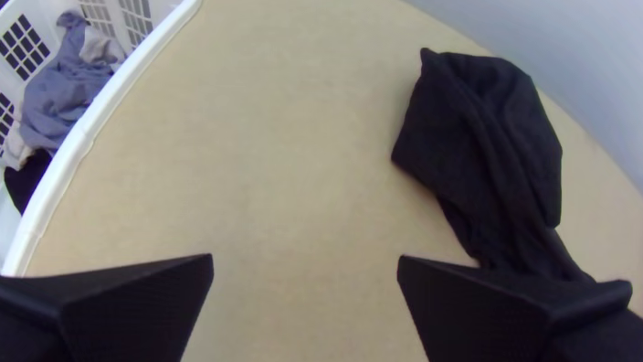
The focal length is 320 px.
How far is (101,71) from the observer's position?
0.417 m

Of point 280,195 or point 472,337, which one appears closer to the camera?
point 472,337

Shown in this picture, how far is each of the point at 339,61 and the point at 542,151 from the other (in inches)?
8.35

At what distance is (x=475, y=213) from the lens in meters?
0.237

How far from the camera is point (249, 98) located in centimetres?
27.5

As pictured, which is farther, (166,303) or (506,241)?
(506,241)

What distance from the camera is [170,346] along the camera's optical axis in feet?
0.233

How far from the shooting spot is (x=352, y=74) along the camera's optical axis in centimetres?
30.6

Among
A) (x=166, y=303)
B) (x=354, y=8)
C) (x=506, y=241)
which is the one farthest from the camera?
(x=354, y=8)

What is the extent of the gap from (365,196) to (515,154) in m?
0.128

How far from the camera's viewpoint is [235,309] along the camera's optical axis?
8.44 inches

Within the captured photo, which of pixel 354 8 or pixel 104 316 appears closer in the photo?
pixel 104 316

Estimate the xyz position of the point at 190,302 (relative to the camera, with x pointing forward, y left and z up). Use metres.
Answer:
(0.085, 0.040, -0.037)

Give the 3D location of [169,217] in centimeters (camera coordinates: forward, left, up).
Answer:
(22.7, 11.9, -2.8)

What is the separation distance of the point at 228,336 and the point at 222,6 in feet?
1.103

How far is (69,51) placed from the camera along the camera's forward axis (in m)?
0.376

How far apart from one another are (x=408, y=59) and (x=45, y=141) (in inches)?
19.28

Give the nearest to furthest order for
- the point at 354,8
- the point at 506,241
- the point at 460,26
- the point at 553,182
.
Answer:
the point at 553,182, the point at 506,241, the point at 354,8, the point at 460,26

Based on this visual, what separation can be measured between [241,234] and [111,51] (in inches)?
17.68

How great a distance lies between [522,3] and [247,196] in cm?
51.2

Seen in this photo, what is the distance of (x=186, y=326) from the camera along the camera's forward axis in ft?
0.268

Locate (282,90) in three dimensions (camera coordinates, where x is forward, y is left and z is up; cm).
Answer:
(28.4, 3.6, 8.5)

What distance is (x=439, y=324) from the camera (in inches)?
3.14
